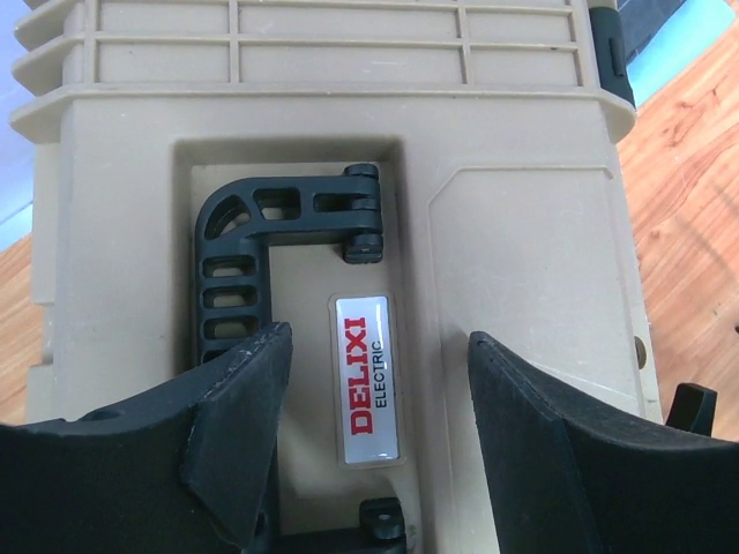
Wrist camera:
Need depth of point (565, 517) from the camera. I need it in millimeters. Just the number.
69

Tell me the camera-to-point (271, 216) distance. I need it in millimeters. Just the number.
161

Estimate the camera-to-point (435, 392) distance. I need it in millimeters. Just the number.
150

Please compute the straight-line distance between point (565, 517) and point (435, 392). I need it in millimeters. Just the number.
81

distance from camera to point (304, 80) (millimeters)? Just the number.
162

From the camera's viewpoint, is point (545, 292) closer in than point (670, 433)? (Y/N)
N.

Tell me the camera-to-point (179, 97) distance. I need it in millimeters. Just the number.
152

